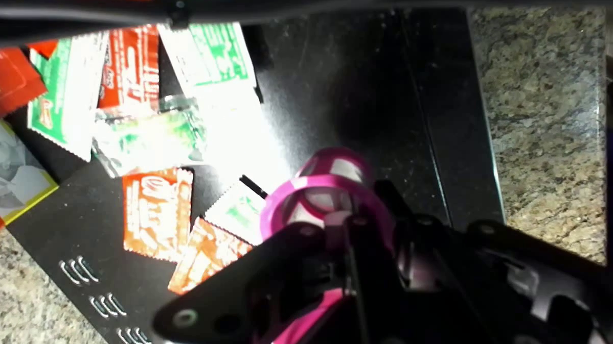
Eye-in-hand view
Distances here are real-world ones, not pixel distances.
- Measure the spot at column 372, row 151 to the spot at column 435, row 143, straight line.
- ~33 mm.
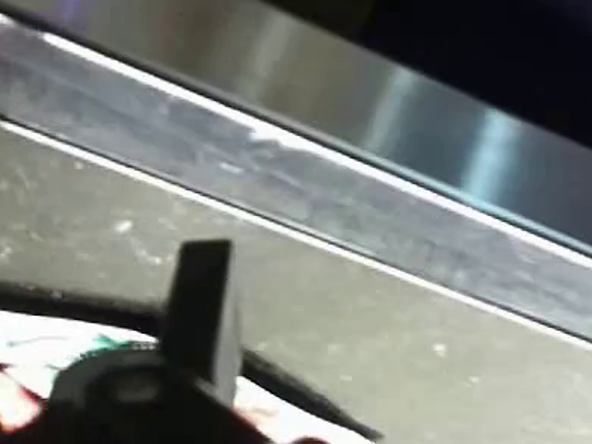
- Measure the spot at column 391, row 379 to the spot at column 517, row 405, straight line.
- ~33 mm.
